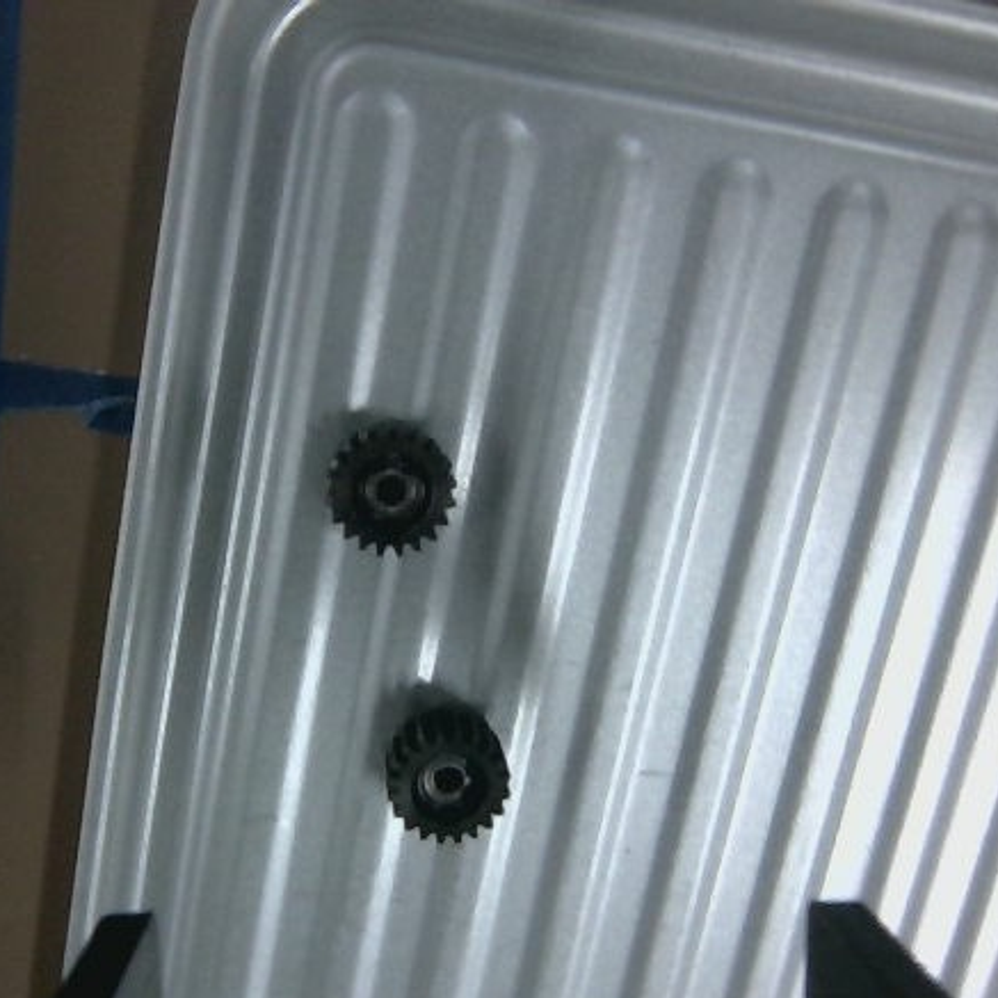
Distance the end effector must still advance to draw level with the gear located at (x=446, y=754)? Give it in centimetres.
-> 2.6 centimetres.
